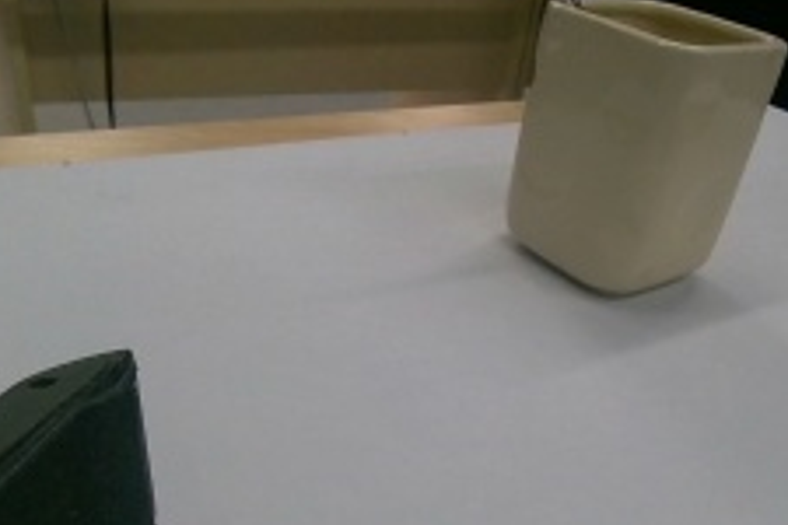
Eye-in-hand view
Would lifting the cream cup straight up in the picture leave it on the right side of the image? yes
In a top-bottom mirrored copy of this photo, which side shows the cream cup, left or right? right
